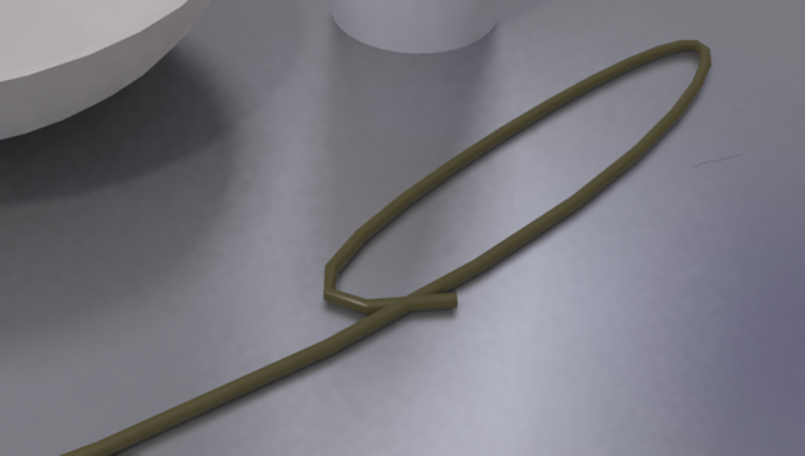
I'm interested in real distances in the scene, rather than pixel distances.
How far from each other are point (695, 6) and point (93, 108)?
21.6cm

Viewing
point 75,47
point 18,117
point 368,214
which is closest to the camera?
point 18,117

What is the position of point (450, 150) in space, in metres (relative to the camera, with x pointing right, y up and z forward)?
(0.014, 0.023, 0.309)

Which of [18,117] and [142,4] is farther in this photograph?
[142,4]

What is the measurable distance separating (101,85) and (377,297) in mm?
94

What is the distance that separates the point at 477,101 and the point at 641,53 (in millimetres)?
61

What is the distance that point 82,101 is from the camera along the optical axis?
27.6 cm

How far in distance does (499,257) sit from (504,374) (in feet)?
0.125

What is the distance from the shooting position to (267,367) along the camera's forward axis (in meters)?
0.239

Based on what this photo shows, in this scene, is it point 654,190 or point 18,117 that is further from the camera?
point 654,190

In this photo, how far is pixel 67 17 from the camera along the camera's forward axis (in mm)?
351

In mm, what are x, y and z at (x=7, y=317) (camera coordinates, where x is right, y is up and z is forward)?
(-97, -22, 254)

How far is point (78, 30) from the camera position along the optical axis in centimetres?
34.5

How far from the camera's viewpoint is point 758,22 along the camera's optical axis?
1.213ft

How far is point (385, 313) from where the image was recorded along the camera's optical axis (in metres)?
0.253

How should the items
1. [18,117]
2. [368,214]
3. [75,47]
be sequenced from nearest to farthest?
[18,117] < [368,214] < [75,47]

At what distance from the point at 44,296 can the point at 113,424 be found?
4.7 cm

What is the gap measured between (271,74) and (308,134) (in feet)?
0.115

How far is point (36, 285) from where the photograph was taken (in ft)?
0.860

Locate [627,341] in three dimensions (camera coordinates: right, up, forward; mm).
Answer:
(55, -28, 253)

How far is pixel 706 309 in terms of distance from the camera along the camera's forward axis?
262 mm

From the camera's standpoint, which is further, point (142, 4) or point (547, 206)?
point (142, 4)

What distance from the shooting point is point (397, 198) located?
28.6 cm
